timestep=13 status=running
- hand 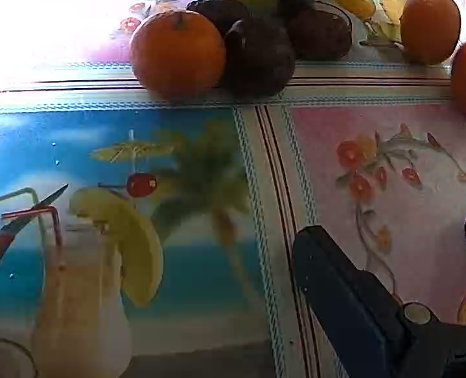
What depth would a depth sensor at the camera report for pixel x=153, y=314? 0.11 metres.
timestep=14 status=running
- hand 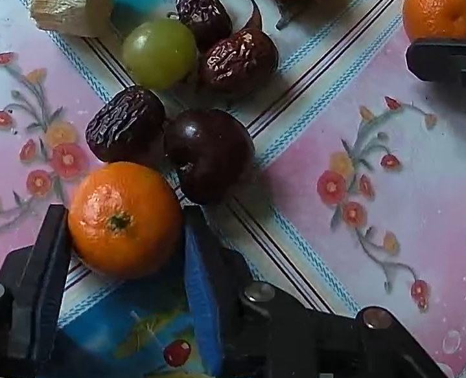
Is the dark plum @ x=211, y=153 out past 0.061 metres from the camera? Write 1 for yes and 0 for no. 1
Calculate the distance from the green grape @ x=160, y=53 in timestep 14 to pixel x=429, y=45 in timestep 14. 0.11 metres.
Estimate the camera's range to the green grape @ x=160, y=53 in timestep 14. 0.12 metres.
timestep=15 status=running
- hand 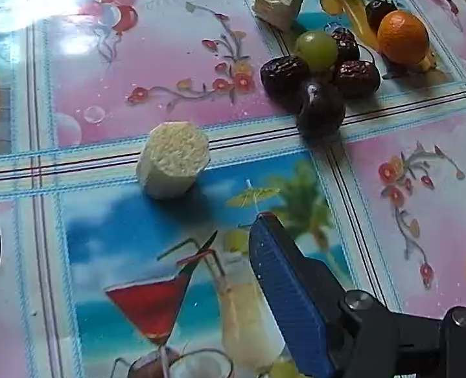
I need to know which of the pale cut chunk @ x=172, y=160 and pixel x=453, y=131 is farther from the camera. Pixel x=453, y=131.
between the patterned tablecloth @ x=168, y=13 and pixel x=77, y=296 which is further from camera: The patterned tablecloth @ x=168, y=13.
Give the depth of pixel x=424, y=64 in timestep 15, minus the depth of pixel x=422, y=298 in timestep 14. 0.11 metres.
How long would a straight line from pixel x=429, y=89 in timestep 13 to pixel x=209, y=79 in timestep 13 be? 0.12 metres.
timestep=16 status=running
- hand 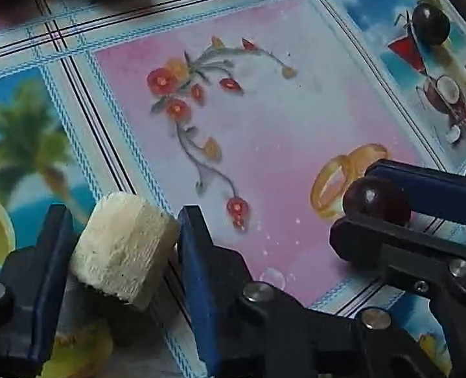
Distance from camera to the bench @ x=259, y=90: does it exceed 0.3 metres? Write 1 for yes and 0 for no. 0
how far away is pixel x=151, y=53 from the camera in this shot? 0.16 metres.
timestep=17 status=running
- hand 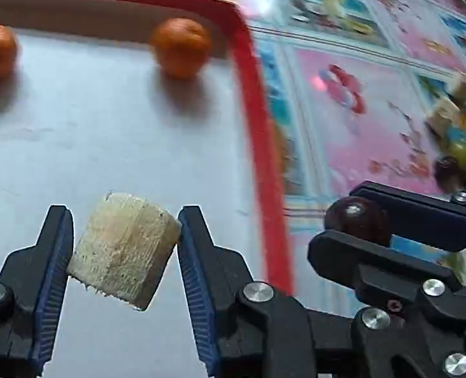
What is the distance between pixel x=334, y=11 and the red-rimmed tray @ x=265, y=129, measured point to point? 0.22 metres.
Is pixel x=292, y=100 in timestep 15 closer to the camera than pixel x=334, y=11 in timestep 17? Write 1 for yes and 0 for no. 1
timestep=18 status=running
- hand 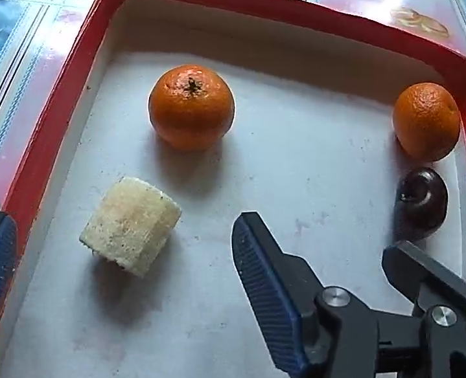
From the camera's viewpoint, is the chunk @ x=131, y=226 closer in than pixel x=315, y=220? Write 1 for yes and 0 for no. 1
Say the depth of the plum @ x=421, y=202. 0.16 metres.
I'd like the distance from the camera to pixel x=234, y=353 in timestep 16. 0.08 metres.
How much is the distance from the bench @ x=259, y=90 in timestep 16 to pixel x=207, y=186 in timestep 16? 0.05 metres.
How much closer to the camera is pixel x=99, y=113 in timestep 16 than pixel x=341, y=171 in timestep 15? 0.07 metres.
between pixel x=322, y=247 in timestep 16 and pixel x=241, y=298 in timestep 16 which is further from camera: Pixel x=322, y=247 in timestep 16.
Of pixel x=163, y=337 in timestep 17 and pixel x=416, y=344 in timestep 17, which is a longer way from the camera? Pixel x=163, y=337 in timestep 17.
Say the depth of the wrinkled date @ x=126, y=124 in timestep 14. 0.12 metres.
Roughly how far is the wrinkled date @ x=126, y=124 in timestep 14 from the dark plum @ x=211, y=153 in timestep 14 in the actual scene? 0.03 metres.
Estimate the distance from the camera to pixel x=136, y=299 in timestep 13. 0.11 metres.
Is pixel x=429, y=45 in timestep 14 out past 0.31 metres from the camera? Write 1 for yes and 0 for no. 0
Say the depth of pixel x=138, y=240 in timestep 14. 0.10 metres.
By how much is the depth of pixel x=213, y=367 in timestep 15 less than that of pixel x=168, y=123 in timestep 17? 0.07 metres.
